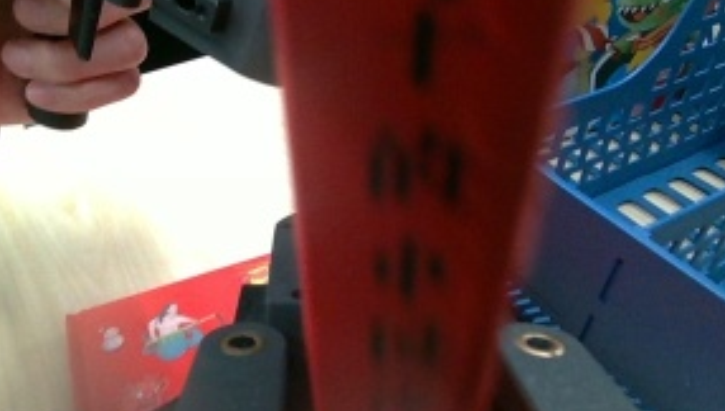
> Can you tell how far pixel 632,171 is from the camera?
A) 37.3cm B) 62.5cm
A
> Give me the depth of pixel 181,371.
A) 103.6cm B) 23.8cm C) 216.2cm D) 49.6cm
B
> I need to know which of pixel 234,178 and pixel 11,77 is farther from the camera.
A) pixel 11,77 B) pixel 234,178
B
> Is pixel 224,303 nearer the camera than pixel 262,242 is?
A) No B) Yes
B
